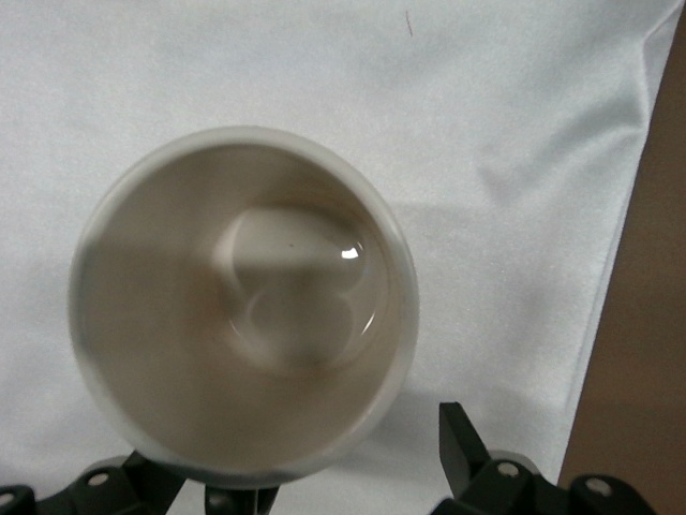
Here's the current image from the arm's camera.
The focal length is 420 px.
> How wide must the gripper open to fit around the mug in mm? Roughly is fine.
I'd put it at 101 mm.
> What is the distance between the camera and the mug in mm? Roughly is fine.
About 186 mm.
